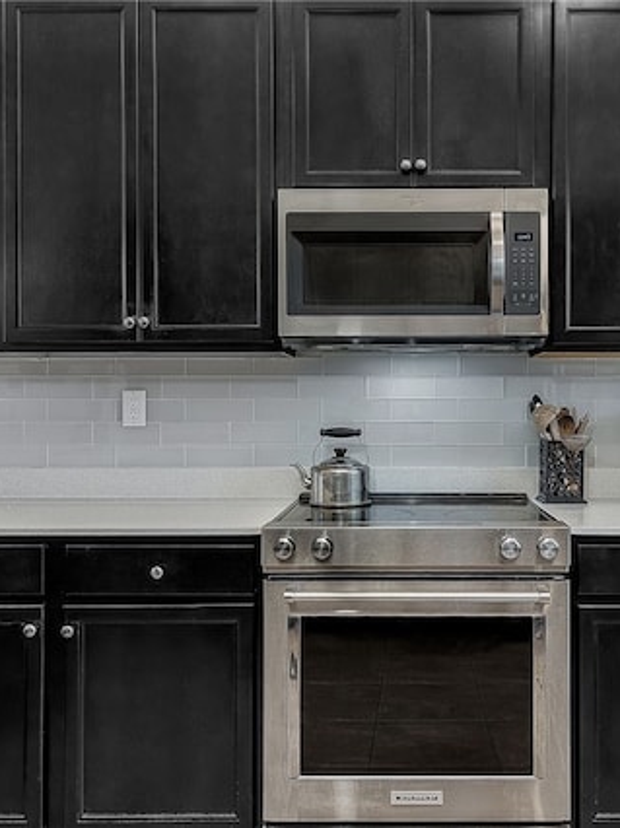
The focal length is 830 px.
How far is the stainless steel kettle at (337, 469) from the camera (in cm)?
241.8
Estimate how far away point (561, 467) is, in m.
2.58
